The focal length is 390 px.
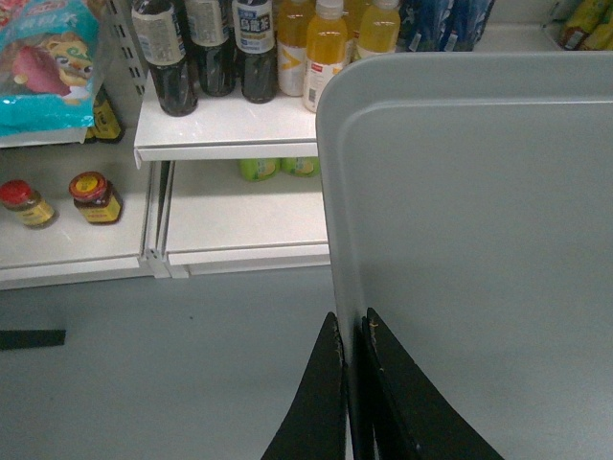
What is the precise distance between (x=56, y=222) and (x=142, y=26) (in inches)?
20.65

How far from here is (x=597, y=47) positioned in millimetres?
808

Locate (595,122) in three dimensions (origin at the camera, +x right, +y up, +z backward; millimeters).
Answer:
(112, 45, -150)

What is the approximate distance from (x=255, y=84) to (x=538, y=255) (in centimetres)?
64.9

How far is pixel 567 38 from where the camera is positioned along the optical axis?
0.876 meters

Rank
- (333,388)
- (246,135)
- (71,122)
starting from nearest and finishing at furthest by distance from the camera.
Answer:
(333,388) < (71,122) < (246,135)

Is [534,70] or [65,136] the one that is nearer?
[534,70]

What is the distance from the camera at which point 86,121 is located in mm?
554

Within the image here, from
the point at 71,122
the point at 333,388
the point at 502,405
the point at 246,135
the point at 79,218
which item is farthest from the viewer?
the point at 79,218

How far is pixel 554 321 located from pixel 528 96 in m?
0.096

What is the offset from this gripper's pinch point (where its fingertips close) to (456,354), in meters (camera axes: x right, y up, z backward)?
(0.031, -0.010, -0.004)

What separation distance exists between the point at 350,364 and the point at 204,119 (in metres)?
0.672

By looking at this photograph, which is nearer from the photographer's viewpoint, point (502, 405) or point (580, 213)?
point (502, 405)

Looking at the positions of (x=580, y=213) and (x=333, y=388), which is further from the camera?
(x=580, y=213)

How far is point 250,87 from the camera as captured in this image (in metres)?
0.686

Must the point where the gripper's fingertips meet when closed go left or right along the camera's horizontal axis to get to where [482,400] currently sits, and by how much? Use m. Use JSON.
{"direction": "right", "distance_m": 0.036}

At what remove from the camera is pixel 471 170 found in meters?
0.134

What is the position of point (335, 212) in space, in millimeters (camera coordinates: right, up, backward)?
(7, 7, -116)

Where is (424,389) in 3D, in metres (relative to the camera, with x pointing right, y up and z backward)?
(0.021, -0.028, -0.070)

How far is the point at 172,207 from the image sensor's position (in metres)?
0.899

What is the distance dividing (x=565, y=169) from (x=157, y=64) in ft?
2.022

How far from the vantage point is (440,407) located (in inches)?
2.61

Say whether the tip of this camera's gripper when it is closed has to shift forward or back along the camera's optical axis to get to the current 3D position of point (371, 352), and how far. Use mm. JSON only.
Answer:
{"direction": "back", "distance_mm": 19}

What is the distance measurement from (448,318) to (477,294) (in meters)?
0.011

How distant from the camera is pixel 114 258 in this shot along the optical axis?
32.63 inches

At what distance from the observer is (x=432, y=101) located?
149 millimetres

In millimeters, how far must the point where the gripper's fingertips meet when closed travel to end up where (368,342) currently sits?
17
